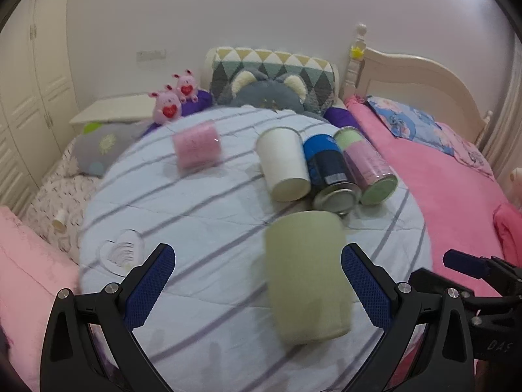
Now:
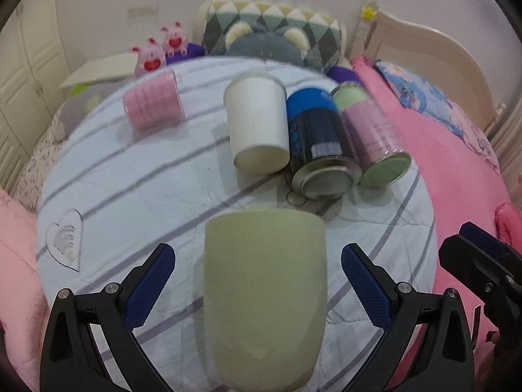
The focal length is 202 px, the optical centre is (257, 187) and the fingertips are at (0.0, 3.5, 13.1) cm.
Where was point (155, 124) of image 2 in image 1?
[199, 163]
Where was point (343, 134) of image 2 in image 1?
[346, 166]
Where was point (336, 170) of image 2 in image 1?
[344, 191]
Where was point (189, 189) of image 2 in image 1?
[236, 213]
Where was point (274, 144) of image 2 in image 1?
[300, 177]
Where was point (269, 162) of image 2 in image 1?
[297, 190]
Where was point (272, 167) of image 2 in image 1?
[299, 194]
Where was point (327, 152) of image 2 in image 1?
[336, 180]
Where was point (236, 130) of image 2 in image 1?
[270, 169]
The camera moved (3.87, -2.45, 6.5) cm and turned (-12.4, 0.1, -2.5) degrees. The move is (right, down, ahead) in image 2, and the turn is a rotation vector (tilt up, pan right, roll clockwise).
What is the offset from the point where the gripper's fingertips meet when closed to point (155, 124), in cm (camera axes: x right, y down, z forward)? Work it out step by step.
Same point in image 1: (199, 163)
Lens distortion: too large to triangulate
Depth by eye ~ 21.3 cm
Right of the camera ~ -12.2 cm
Down from the camera ~ -7.6 cm
From the fingertips = (right, down, depth) - fingertips = (-12.2, -7.6, 21.3) - (0.0, 3.5, 13.1) = (-12.2, -11.1, 8.2) cm
Between the fingers? no
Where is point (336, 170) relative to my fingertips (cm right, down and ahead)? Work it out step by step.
Same point in image 1: (344, 191)
Lens distortion: too large to triangulate
Depth by eye ~ 15.1 cm
Right of the camera ~ 6.3 cm
Down from the camera ~ -1.3 cm
From the fingertips = (right, down, depth) - fingertips = (6.3, -1.3, 15.1) - (0.0, 3.5, 13.1) = (6.3, -4.8, 2.0) cm
Between the fingers? no
